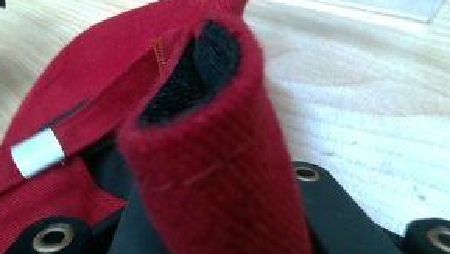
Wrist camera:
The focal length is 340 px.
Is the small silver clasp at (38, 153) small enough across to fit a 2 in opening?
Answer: Yes.
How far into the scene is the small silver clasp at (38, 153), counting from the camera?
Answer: Its depth is about 8.1 in.
